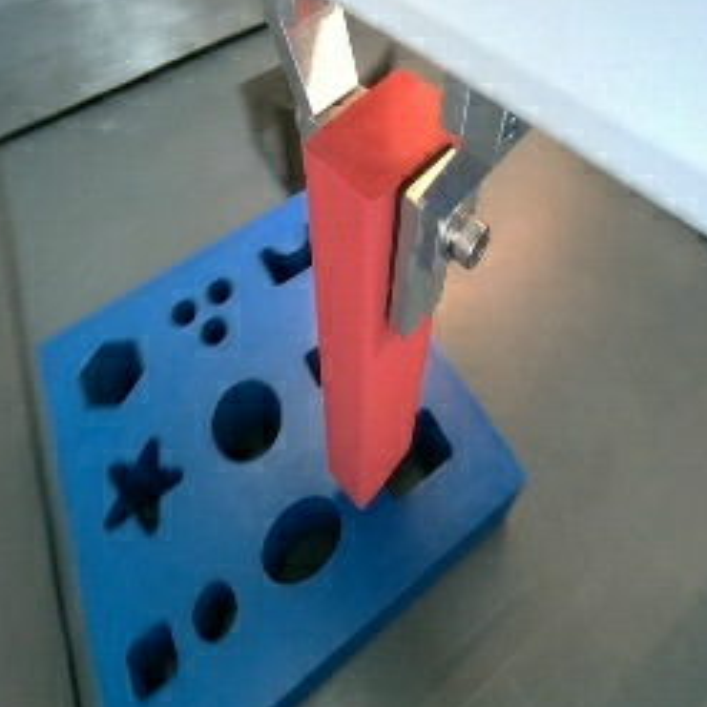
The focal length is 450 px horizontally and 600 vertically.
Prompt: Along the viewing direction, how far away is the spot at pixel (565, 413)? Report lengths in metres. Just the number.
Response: 0.322

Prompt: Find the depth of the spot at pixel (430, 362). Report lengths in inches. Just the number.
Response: 11.2

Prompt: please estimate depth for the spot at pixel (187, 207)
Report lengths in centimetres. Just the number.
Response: 42.9

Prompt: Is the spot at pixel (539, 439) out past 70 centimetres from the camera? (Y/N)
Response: N.

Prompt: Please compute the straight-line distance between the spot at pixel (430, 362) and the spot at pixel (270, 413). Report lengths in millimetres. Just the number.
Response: 109

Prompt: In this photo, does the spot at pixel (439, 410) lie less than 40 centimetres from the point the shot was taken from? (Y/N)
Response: Y.

